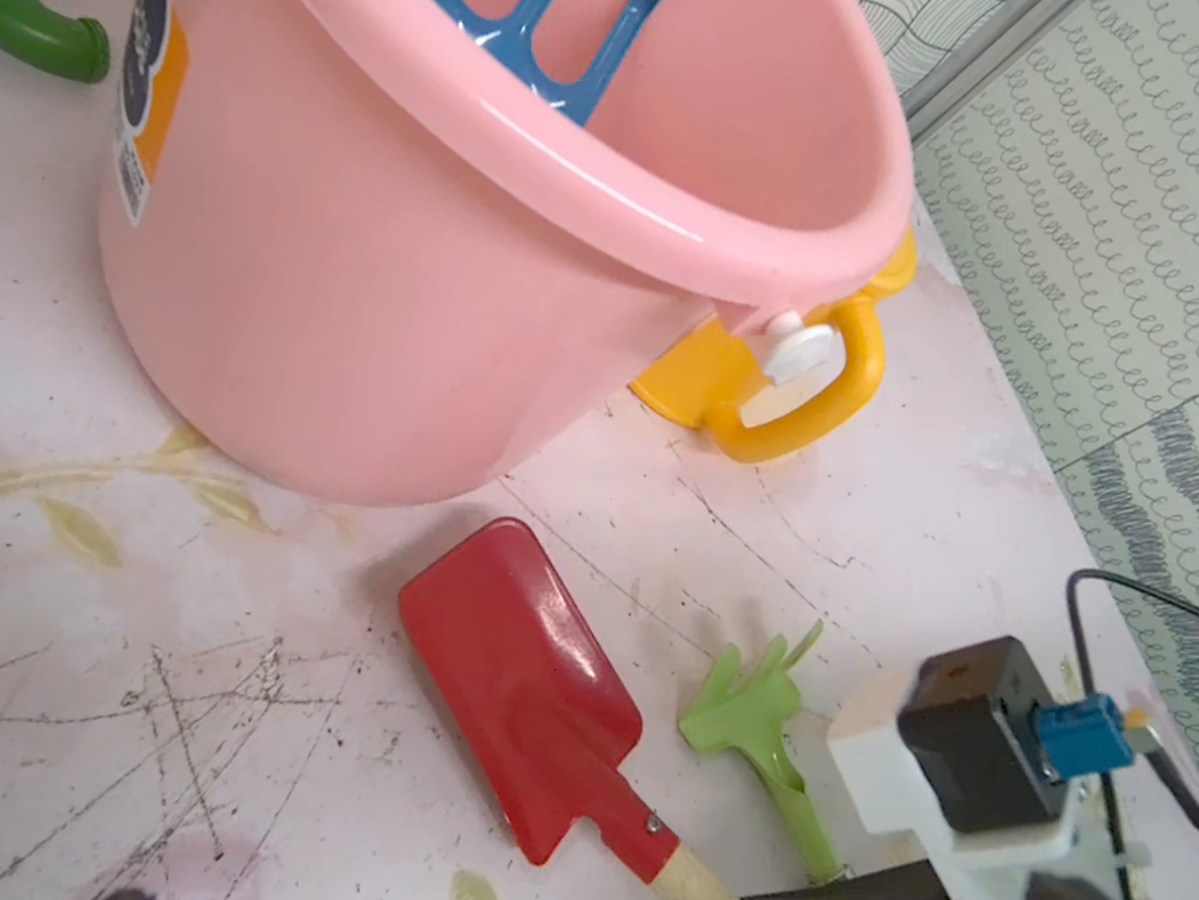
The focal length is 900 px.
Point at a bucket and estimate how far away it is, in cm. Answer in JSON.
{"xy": [405, 262], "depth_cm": 19.5}
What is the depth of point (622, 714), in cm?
30.3
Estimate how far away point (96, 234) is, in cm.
29.9
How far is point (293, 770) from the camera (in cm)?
25.9
